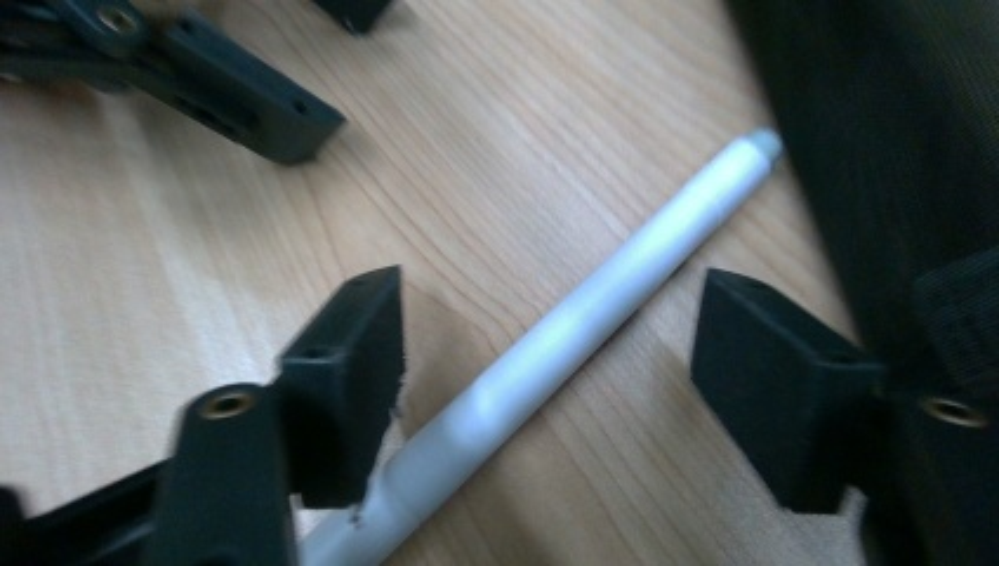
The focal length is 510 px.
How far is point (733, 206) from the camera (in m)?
0.12
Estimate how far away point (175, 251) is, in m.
0.13
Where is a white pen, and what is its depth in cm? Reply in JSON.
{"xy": [460, 439], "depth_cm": 9.7}
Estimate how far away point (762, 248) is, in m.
0.12
